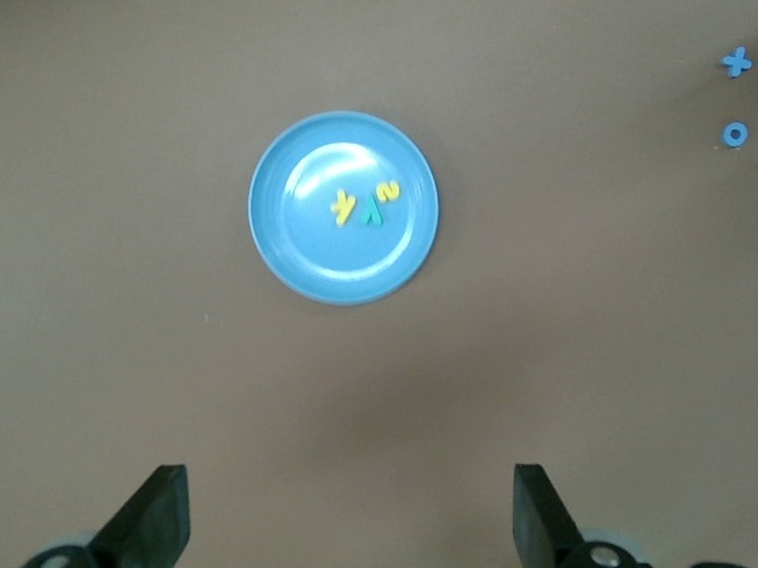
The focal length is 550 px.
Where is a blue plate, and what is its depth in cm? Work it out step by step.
Location: (342, 271)
Edge pixels: (343, 111), (343, 305)
Size in pixels = 305 - 111 = 194 px
Physical size ≈ 20.3 cm
Depth = focal length · physical size / size in pixels = 550 · 20.3 / 194 = 57.6 cm
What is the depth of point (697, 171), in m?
0.597
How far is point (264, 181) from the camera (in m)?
0.580
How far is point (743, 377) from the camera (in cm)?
62.7
